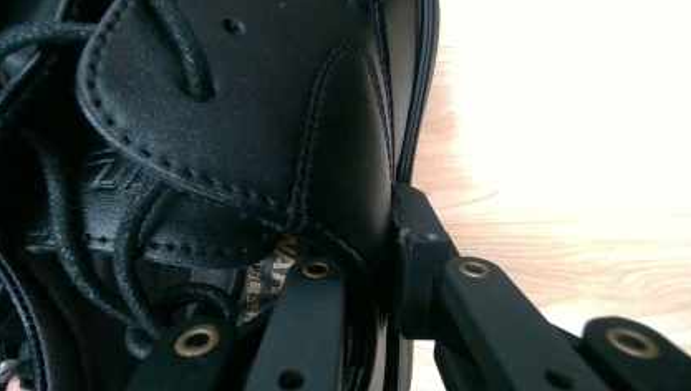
Along the camera's viewing axis, the surface at <91, 148> is 7.4 centimeters out.
The surface at <378, 262> appears at a camera distance of 8.3 centimeters.
The camera is separated from the surface at <532, 73> by 31.3 centimeters.
Seen from the camera, the surface at <464, 153> lies at a depth of 34.2 centimeters.
A straight line from the surface at <67, 216> to the surface at <491, 135> would be 32.7 centimeters long.
